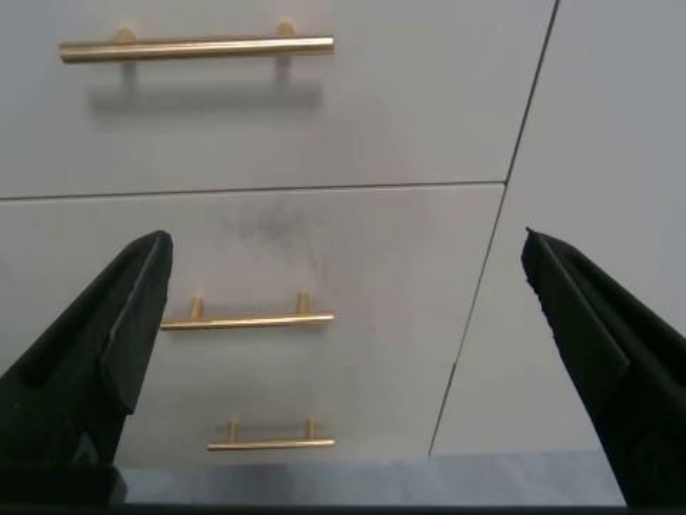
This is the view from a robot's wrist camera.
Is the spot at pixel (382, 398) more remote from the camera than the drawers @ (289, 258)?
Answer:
Yes.
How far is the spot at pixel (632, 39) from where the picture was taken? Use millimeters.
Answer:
Approx. 279 mm.
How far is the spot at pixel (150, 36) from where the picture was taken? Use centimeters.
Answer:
Approx. 25.0 cm.
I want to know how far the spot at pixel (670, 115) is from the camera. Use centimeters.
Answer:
Approx. 31.7 cm.
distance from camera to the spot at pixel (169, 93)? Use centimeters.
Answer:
Approx. 27.3 cm.
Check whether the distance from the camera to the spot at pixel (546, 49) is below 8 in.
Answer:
No.
